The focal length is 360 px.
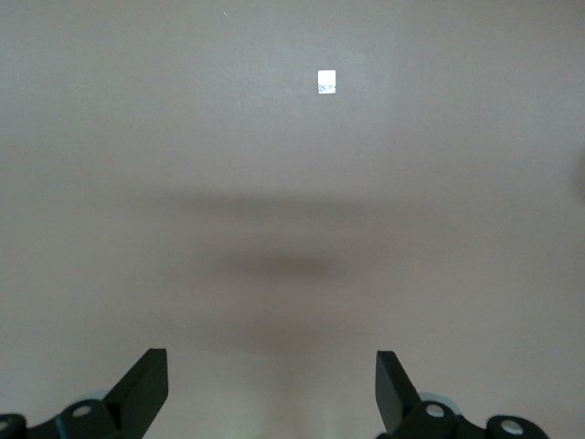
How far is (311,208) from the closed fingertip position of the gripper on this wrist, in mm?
376

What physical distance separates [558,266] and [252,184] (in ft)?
1.631

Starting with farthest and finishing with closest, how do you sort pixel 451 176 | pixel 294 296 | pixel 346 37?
pixel 294 296, pixel 451 176, pixel 346 37

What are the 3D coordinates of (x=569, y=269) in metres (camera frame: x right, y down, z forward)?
(0.435, 0.073, 0.557)

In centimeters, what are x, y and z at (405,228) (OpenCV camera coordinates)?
(16.7, 0.7, 53.8)

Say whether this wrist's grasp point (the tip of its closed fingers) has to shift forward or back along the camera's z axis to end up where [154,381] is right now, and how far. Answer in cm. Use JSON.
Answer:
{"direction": "back", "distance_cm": 2.7}

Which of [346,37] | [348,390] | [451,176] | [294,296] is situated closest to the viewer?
[346,37]

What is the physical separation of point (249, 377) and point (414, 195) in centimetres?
40.3

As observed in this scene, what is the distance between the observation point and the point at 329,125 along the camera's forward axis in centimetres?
49.8

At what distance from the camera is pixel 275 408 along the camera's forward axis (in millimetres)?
619

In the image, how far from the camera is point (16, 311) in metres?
0.568

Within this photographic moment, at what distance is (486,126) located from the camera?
50.0cm

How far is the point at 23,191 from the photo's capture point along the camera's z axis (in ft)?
1.698

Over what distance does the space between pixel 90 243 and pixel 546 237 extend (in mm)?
702

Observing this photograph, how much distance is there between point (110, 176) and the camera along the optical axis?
51.3 centimetres

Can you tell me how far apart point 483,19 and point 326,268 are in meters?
0.404

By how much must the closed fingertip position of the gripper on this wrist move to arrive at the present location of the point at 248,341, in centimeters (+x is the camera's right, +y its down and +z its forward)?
(-6.8, 13.3, 42.0)

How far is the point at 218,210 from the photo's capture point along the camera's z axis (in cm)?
52.8

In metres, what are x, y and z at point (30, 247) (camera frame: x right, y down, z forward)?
(-0.407, 0.037, 0.540)

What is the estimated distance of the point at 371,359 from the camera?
593mm

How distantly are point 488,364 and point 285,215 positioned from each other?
432 millimetres

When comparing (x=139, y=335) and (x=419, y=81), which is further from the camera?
(x=139, y=335)

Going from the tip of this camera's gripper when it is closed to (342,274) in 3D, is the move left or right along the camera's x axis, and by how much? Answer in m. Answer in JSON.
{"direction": "right", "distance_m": 0.084}

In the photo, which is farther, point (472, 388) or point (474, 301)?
point (472, 388)

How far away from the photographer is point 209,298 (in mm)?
564

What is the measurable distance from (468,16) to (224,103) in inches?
13.53

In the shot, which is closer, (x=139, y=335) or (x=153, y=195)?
(x=153, y=195)
